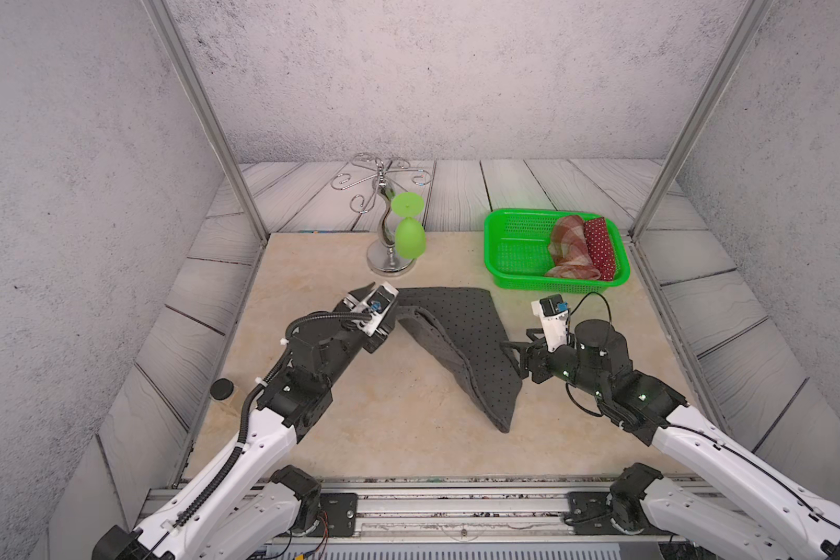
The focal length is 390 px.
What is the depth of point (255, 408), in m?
0.536
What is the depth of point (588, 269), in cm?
100.3
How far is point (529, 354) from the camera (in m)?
0.674
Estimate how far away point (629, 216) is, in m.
1.229
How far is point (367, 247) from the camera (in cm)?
119.4
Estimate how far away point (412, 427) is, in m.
0.854
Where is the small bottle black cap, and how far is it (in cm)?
(221, 388), 81.1 cm
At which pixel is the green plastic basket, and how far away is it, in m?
(517, 241), 1.202 m
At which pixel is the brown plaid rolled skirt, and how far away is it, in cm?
(568, 247), 106.2 cm
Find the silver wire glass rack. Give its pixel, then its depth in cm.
(383, 260), 116.7 cm
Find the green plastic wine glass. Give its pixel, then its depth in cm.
(410, 240), 100.3 cm
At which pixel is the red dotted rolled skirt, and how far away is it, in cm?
(599, 247), 107.1 cm
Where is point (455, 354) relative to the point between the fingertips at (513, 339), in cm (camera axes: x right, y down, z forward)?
-11.3, 3.4, 1.9
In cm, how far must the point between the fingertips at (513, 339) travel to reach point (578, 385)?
16.2
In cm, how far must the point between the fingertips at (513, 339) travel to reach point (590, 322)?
19.0
